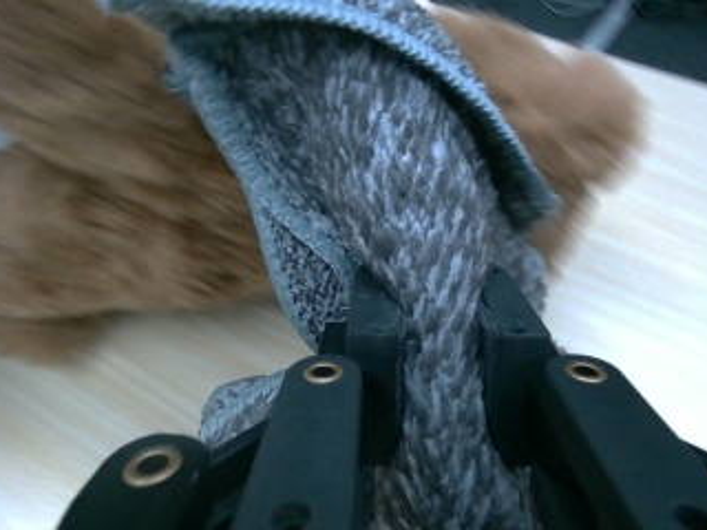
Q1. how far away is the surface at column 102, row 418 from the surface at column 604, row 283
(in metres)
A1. 0.235 metres

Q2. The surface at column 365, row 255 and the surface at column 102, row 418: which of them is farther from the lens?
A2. The surface at column 102, row 418

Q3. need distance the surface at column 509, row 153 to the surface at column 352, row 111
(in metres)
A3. 0.034 metres

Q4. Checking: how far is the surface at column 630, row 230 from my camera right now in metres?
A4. 0.256 metres

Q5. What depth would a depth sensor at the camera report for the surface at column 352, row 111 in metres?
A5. 0.090 metres

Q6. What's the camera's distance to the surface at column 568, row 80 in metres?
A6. 0.176 metres

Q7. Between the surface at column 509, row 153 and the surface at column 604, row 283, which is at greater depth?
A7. The surface at column 604, row 283

